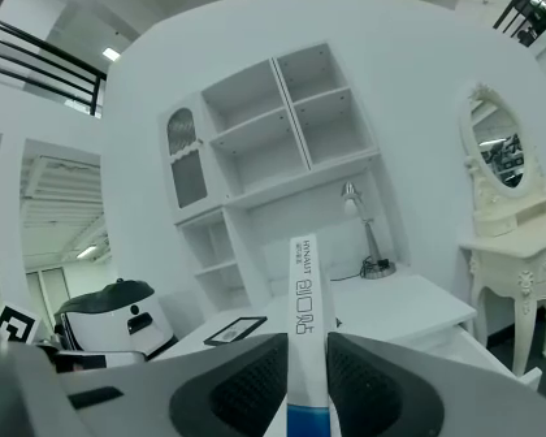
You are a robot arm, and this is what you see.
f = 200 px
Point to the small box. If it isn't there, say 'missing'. [304, 295]
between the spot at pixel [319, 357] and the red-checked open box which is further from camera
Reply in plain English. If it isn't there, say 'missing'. missing
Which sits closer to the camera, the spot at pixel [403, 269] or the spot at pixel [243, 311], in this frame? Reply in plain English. The spot at pixel [403, 269] is nearer.
